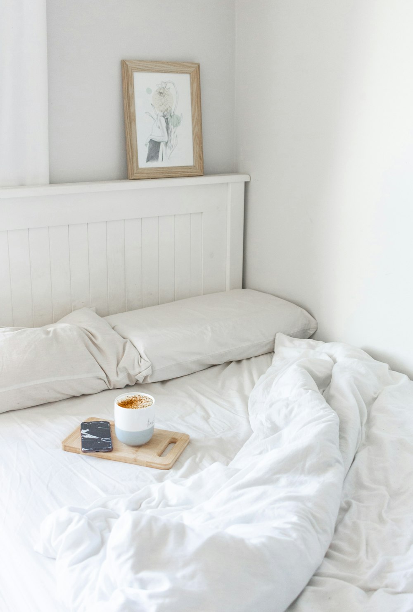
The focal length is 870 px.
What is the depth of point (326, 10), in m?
2.366
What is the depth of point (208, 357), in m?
2.329
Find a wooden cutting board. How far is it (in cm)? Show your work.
Position in the image: (135, 452)
Edges: (62, 443), (183, 450)
Size in the image = √((183 - 62)² + (450 - 443)²) = 121 px
Real size ≈ 26.1 cm
Distance from the camera = focal length · real size / size in the image = 870 · 26.1 / 121 = 187.7 cm
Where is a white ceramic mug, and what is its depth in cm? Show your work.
Position in the image: (134, 421)
Edges: (132, 393), (136, 445)
Size in the image = √((136 - 132)² + (445 - 393)²) = 52 px
Real size ≈ 11.3 cm
Distance from the camera = focal length · real size / size in the image = 870 · 11.3 / 52 = 189.1 cm
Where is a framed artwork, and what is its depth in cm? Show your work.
Position in the image: (162, 119)
Edges: (158, 62), (167, 175)
Size in the image = √((167 - 158)² + (175 - 62)²) = 113 px
Real size ≈ 33.9 cm
Distance from the camera = focal length · real size / size in the image = 870 · 33.9 / 113 = 261.0 cm
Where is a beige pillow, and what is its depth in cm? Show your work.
Position in the image: (210, 329)
Edges: (118, 333), (310, 316)
Size in the image = √((310 - 118)² + (333 - 316)²) = 193 px
Real size ≈ 53.3 cm
Distance from the camera = focal length · real size / size in the image = 870 · 53.3 / 193 = 240.3 cm
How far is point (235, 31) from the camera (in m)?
2.734
